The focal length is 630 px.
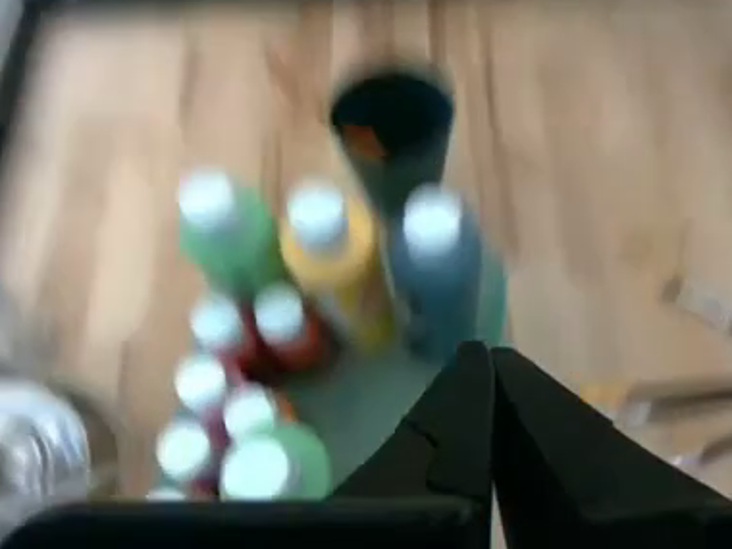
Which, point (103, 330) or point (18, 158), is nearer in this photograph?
point (103, 330)

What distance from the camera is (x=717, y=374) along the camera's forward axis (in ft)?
1.319

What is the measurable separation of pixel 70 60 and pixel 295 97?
0.706ft

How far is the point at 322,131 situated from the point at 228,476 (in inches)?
12.31

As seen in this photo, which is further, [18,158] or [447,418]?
[18,158]

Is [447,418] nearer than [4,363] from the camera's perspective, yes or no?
Yes

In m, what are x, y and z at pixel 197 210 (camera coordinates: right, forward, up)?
(-0.080, 0.311, 0.031)

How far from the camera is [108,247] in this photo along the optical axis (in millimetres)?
503

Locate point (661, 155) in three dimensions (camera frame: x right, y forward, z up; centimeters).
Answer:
(23.7, 47.5, 9.6)

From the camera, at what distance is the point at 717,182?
45.9cm

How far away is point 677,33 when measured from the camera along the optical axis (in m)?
0.522

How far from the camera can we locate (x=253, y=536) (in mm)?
37

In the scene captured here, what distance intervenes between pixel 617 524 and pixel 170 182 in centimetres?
51.2

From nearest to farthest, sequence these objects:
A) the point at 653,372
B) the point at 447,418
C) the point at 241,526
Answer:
the point at 241,526 < the point at 447,418 < the point at 653,372

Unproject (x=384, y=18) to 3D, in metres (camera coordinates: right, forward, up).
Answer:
(0.018, 0.568, 0.235)

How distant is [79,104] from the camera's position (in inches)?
22.23

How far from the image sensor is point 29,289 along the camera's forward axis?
49.6 cm

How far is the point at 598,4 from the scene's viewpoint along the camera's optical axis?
0.546 metres

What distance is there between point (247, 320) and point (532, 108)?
11.82 inches

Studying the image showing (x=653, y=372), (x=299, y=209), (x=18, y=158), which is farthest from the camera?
(x=18, y=158)

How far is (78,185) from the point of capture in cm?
53.0

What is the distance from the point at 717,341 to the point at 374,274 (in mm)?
252

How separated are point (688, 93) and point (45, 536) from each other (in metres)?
0.567
